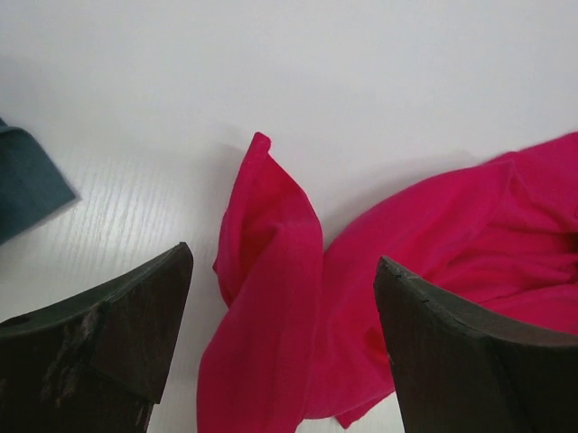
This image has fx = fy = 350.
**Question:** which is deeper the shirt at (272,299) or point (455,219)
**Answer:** Point (455,219).

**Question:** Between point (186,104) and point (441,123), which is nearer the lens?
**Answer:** Point (186,104).

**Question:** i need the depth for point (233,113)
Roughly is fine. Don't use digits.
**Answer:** Twenty-five centimetres.

